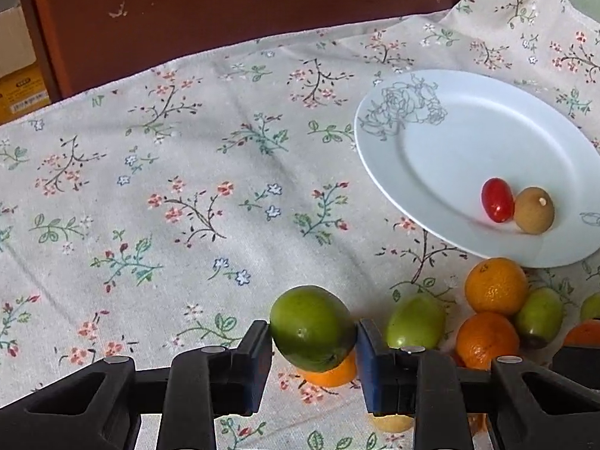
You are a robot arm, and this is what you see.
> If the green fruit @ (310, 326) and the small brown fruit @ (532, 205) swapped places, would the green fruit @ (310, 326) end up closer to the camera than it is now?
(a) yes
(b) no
(b)
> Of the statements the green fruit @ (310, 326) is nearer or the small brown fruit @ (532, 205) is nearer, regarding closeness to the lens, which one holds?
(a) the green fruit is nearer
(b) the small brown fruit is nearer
(a)
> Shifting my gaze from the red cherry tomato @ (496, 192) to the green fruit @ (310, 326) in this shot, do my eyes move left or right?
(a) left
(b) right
(a)
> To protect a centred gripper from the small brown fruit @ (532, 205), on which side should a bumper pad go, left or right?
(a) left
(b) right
(b)
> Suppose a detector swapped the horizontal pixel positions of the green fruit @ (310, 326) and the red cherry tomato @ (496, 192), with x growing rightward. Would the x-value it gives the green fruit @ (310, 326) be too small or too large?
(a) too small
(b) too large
(b)
